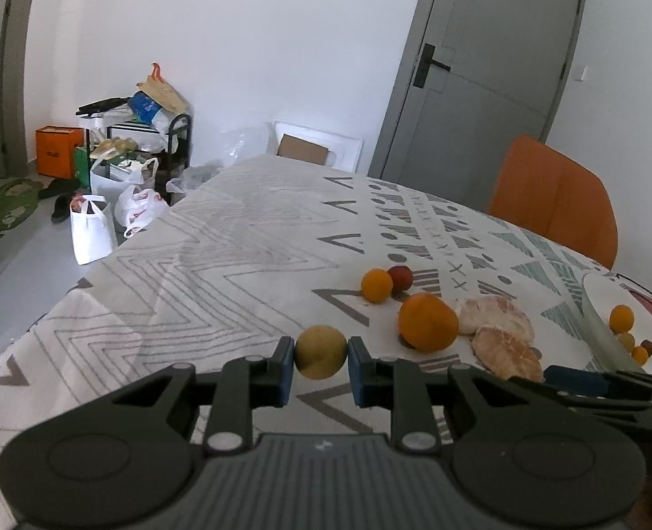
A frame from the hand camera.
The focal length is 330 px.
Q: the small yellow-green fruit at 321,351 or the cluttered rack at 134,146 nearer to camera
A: the small yellow-green fruit
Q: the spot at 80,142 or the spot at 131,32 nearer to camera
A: the spot at 131,32
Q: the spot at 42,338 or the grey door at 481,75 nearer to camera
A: the spot at 42,338
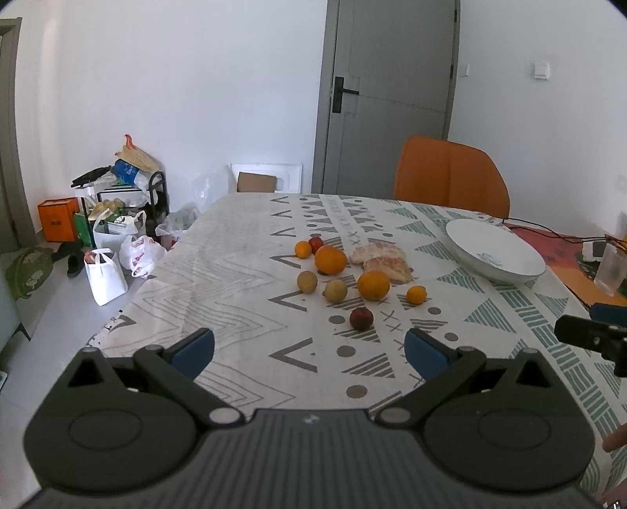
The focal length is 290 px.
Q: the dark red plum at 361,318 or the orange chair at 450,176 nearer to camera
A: the dark red plum
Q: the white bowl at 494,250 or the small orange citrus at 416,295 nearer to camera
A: the small orange citrus
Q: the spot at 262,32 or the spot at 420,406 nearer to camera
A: the spot at 420,406
